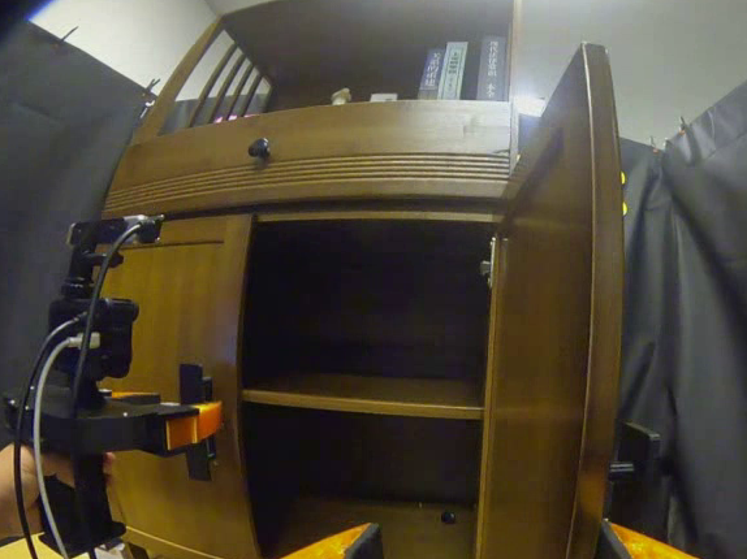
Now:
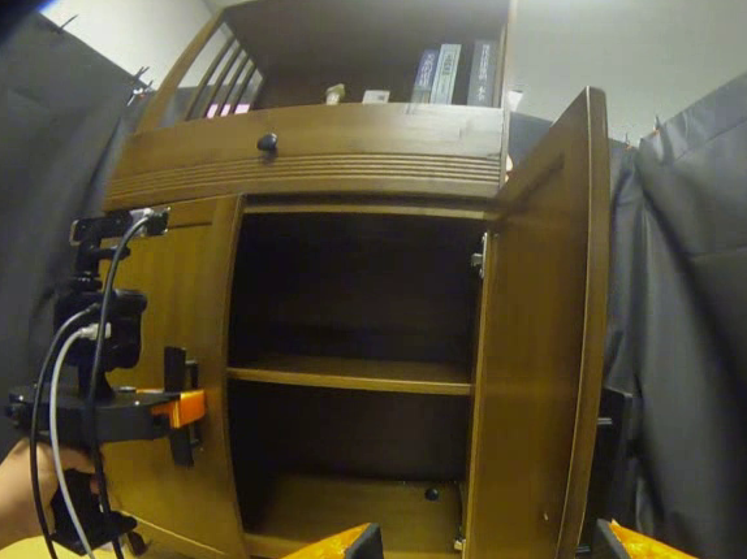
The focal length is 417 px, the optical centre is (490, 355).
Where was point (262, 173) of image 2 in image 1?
[262, 179]
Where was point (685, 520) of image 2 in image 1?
[719, 542]
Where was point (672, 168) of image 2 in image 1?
[700, 169]
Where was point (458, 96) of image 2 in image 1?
[466, 95]
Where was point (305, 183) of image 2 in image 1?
[305, 189]
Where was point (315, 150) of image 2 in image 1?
[314, 153]
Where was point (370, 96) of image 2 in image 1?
[375, 99]
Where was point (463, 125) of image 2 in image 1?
[468, 121]
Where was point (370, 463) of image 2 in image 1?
[388, 483]
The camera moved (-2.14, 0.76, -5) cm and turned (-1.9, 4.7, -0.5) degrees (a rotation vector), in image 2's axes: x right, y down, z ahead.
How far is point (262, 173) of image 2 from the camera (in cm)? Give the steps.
Same point in image 1: (262, 179)
Lens distortion: too large to triangulate
Depth by eye: about 39.8 cm
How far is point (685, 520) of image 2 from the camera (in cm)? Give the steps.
Same point in image 1: (719, 542)
Lens distortion: too large to triangulate
Depth by eye: about 89.6 cm
